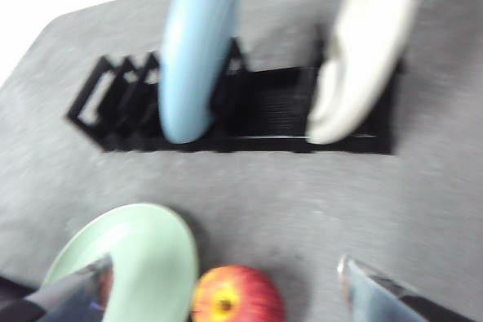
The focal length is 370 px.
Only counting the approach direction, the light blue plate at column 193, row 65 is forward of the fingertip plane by 223mm.
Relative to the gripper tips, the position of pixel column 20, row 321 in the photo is lower.
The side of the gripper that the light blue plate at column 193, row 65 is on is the left.
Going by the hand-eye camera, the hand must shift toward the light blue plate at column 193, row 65 up.
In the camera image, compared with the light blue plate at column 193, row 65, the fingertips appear lower.
